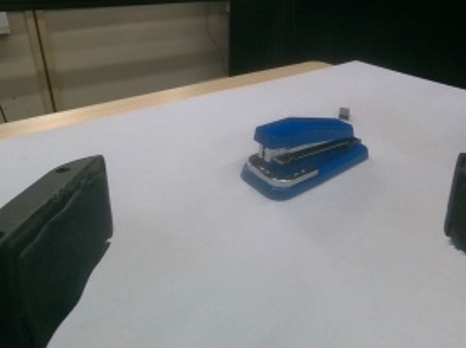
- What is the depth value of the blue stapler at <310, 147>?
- I'd say 333 mm.
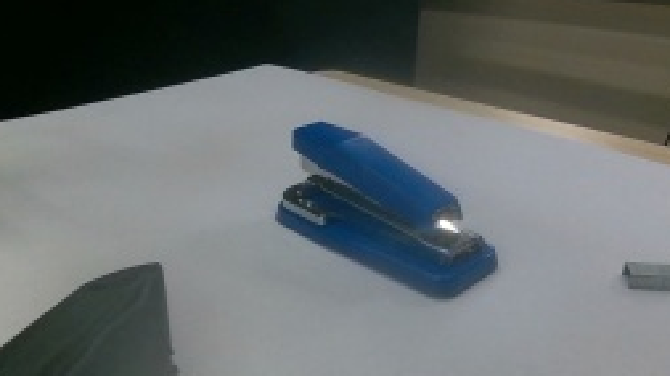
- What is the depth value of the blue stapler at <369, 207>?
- I'd say 308 mm.
